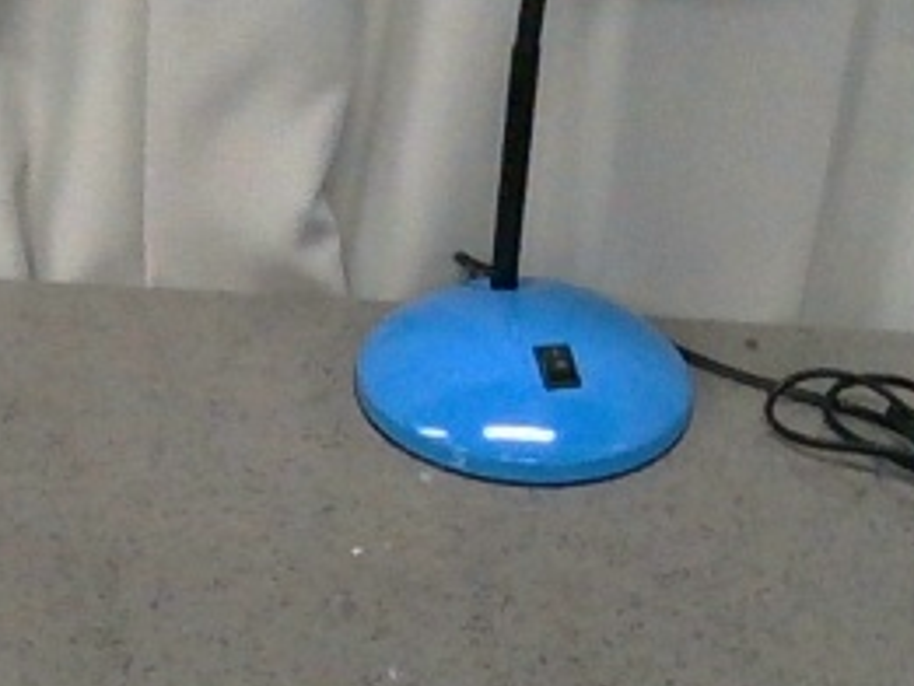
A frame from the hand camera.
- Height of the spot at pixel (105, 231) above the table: 24 millimetres
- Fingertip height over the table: 253 millimetres
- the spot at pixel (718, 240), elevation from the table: 39 millimetres
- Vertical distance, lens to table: 325 millimetres
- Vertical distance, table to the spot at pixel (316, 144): 79 millimetres
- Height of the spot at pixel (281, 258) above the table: 21 millimetres
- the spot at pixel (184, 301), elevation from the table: 0 millimetres
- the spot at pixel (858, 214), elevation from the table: 47 millimetres
